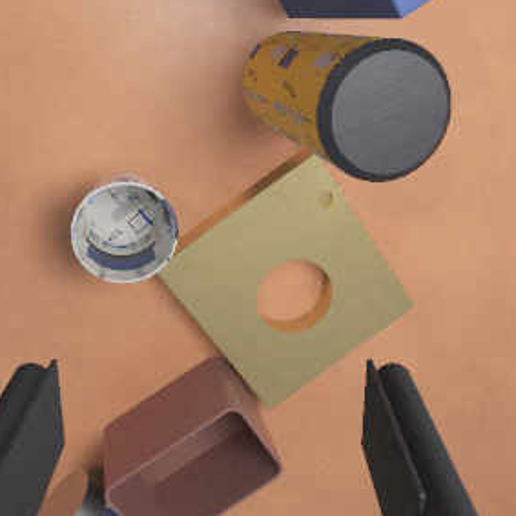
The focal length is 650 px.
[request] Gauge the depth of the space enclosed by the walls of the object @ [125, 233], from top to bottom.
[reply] About 43 mm.
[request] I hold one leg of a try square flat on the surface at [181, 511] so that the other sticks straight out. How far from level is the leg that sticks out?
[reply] About 0°.
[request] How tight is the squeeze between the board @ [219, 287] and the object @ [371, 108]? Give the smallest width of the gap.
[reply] About 13 mm.
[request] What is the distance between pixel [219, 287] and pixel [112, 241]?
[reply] About 66 mm.
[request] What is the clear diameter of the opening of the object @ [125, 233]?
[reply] About 50 mm.
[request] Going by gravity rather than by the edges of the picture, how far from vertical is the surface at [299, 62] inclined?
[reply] About 0°.
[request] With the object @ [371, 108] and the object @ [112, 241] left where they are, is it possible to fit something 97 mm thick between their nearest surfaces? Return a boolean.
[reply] False
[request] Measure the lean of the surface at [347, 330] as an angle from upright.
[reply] About 90°.
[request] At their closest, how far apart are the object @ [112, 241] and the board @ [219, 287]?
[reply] About 11 mm.
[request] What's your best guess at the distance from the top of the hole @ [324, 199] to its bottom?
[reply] About 5 mm.
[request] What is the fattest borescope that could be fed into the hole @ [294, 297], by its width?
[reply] About 47 mm.
